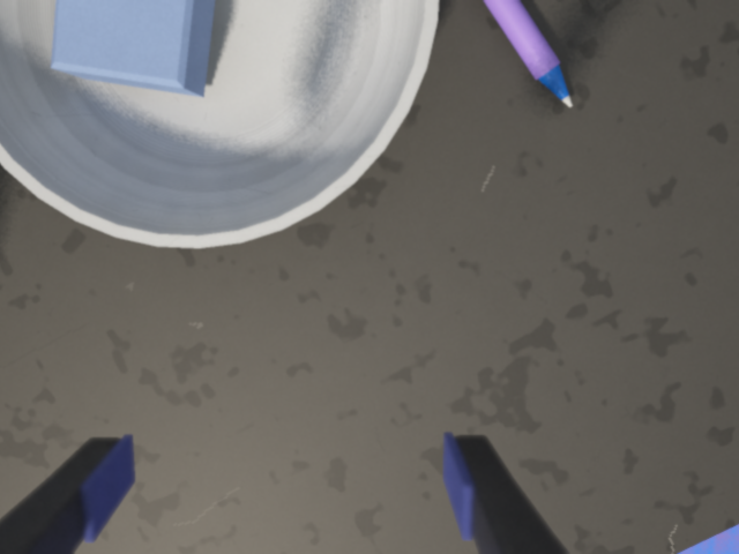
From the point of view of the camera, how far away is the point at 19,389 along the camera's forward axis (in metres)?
0.195

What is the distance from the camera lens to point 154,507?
0.660ft

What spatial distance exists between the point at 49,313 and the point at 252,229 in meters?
0.079

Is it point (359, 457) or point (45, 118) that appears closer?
point (45, 118)

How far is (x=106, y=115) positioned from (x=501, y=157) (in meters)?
0.110

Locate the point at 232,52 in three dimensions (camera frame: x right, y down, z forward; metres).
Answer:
(-0.037, -0.061, 0.176)

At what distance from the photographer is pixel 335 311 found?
0.191 meters

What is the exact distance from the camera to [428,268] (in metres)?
0.189

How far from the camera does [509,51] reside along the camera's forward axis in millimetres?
180

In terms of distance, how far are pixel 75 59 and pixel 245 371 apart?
9.6cm

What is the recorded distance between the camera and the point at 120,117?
0.177m

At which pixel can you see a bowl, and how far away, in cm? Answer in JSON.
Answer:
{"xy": [187, 152], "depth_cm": 17.8}

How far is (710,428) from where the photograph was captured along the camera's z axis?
197mm

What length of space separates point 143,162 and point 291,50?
0.050 metres

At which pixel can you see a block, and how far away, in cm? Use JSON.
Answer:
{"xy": [135, 43], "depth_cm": 15.2}

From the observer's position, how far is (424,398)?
0.196 m

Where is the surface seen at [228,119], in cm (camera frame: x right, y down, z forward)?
(-3.9, -4.4, 17.9)
